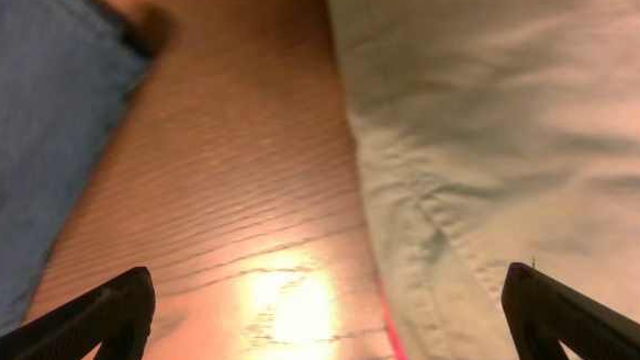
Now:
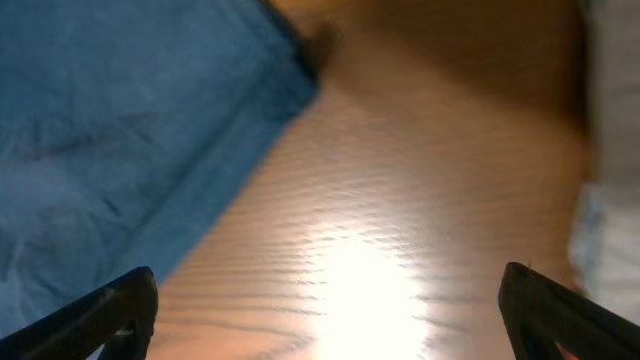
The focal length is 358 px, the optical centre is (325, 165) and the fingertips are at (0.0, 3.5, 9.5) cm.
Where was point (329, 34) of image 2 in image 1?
[160, 16]
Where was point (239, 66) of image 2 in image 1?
[73, 58]
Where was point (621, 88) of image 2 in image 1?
[349, 44]
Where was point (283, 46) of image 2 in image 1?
[112, 32]
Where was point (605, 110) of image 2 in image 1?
[342, 61]
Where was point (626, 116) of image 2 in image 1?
[353, 64]
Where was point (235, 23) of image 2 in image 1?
[63, 17]
